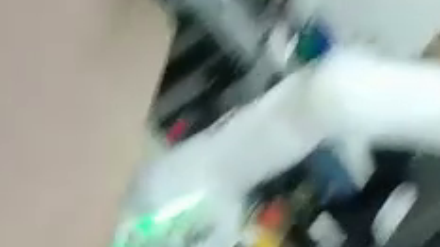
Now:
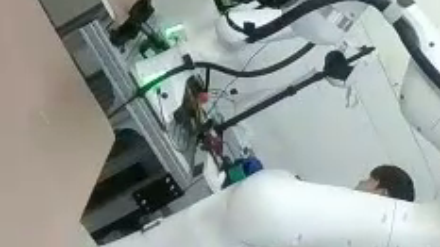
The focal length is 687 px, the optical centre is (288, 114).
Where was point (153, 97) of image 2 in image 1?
out of view
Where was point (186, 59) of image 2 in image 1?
out of view
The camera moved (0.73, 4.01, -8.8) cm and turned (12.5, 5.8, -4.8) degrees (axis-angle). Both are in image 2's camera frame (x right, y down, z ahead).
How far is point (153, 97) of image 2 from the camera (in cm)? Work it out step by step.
In image 1: out of view, so can't triangulate
Depth by eye ~ 210.8 cm
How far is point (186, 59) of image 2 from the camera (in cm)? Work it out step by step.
In image 1: out of view, so can't triangulate
Depth by eye ~ 213.0 cm
